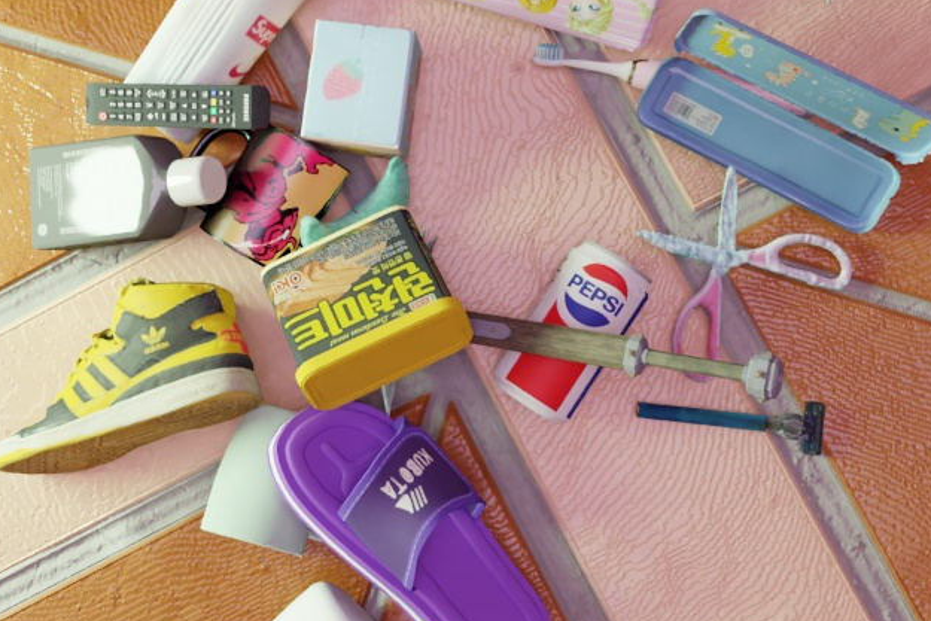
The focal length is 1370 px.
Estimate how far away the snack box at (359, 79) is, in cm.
107.0
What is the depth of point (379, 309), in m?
0.986
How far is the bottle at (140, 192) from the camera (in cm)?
107.2
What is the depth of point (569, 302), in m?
1.020
